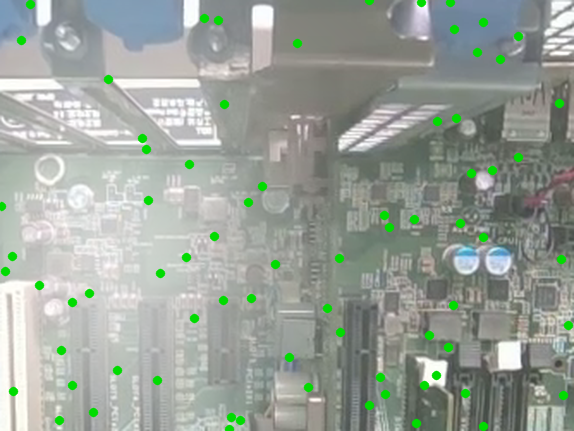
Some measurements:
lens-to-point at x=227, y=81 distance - 103 mm.
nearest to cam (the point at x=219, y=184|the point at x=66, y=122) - The point at x=66, y=122.
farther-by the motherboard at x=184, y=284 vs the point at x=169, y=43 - 108 mm.
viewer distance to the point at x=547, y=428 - 209 mm.
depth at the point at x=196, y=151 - 202 mm.
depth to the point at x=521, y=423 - 206 mm.
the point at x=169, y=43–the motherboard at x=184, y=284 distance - 117 mm.
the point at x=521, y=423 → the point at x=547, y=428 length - 9 mm.
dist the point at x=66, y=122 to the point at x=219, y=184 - 61 mm.
